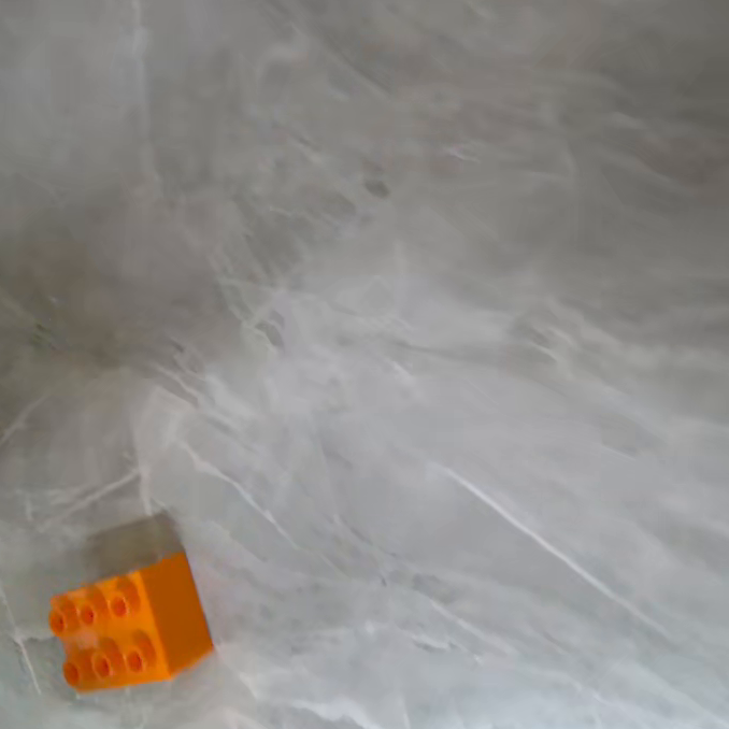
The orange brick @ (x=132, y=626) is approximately 3.2cm in width.
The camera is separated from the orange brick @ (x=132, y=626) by 22.5cm.
